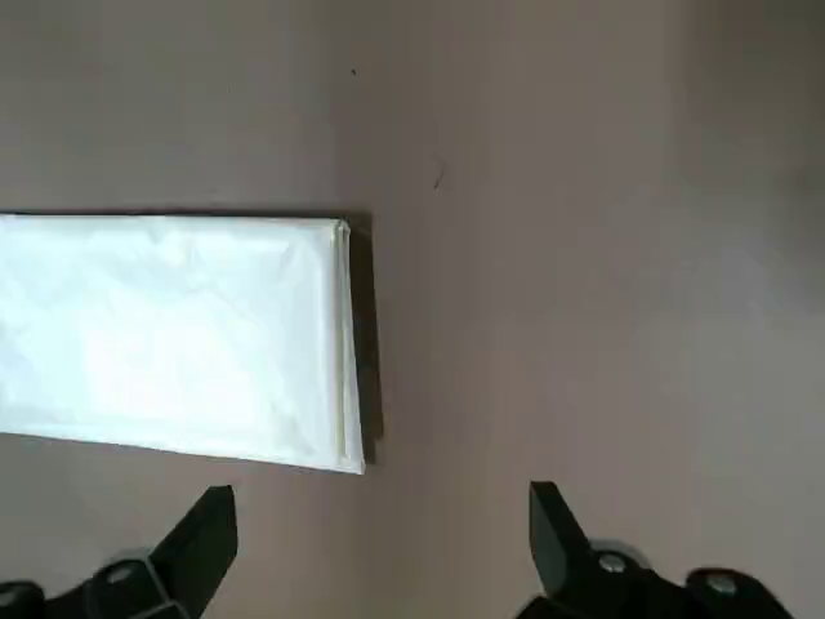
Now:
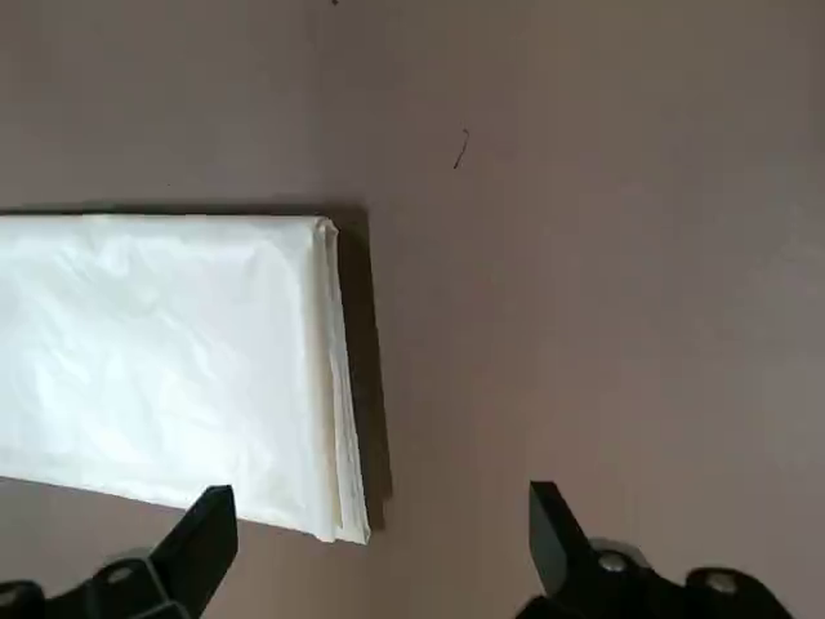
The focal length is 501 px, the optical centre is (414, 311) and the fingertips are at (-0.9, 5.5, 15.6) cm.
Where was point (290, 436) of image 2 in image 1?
[308, 390]
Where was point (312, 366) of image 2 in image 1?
[329, 334]
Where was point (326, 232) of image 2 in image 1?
[343, 231]
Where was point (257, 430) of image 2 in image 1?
[280, 386]
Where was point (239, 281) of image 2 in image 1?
[274, 269]
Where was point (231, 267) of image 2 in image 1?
[269, 257]
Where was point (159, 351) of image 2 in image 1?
[202, 324]
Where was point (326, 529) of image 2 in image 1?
[333, 465]
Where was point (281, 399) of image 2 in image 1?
[302, 360]
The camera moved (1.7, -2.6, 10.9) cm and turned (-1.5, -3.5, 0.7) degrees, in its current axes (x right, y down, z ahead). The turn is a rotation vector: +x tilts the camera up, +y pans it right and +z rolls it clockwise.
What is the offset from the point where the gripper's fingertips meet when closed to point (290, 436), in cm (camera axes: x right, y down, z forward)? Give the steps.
Match in image 1: (308, 390)
Lens distortion: small
Corrected for the turn = (308, 390) rotated by (1.5, 3.5, -0.7) degrees = (341, 377)
Disparity in y = 377 - 436 = -59 px
Pixels from centre = 377 - 311 = 66 px
Depth = (focal length · move down - pixels from centre · move ahead) / disparity = (501 · (-2.6) - 66 · 10.9) / (-59) = (-1302.6 - 719.4) / (-59) = -2022 / (-59) = 34.3 cm
Right of the camera = (x - centre x) · depth / focal length = (290 - 414) · 34.3 / 501 = -8.5 cm
Down from the camera = (y - centre y) · depth / focal length = (436 - 311) · 34.3 / 501 = 8.6 cm
From the fingertips = (right, down, depth) - fingertips = (-8.5, 8.6, 34.3) - (-0.9, 5.5, 15.6) = (-7.6, 3.1, 18.7) cm
Between the fingers? no
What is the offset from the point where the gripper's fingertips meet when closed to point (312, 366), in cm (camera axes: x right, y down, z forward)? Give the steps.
Match in image 1: (329, 334)
Lens distortion: small
Corrected for the turn = (329, 334) rotated by (1.5, 3.5, -0.7) degrees = (360, 322)
Disparity in x = 360 - 312 = 48 px
Pixels from centre = 360 - 414 = -54 px
Depth = (focal length · move right - pixels from centre · move ahead) / disparity = (501 · 1.7 - (-54) · 10.9) / 48 = (851.7 - (-588.6)) / 48 = 1440.3 / 48 = 30.0 cm
Right of the camera = (x - centre x) · depth / focal length = (312 - 414) · 30.0 / 501 = -6.1 cm
Down from the camera = (y - centre y) · depth / focal length = (366 - 311) · 30.0 / 501 = 3.3 cm
From the fingertips = (right, down, depth) - fingertips = (-6.1, 3.3, 30.0) - (-0.9, 5.5, 15.6) = (-5.2, -2.2, 14.4) cm
Between the fingers? no
